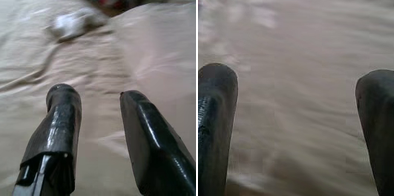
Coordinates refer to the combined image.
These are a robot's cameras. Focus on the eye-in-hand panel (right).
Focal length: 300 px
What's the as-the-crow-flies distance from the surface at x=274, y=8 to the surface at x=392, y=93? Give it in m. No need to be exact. Best guess: 0.37 m.
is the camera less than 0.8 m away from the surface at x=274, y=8 Yep
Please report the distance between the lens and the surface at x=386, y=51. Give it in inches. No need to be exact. Somewhere near 16 in.
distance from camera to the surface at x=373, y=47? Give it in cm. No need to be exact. Somewhere near 40 cm.
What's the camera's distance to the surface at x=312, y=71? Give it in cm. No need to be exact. Its depth is about 38 cm.
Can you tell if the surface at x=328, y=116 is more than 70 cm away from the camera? Nope
